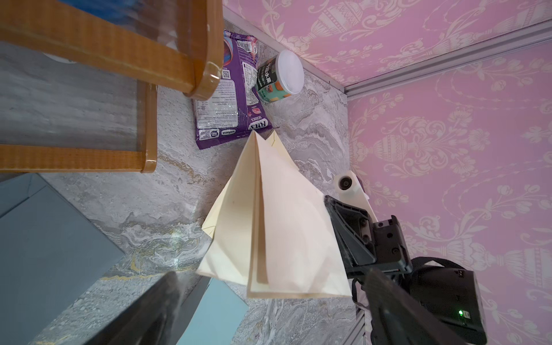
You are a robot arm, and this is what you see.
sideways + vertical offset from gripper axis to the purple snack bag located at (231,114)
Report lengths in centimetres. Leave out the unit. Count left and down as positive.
(6.3, -2.7)
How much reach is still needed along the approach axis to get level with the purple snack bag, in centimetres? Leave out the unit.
22.6
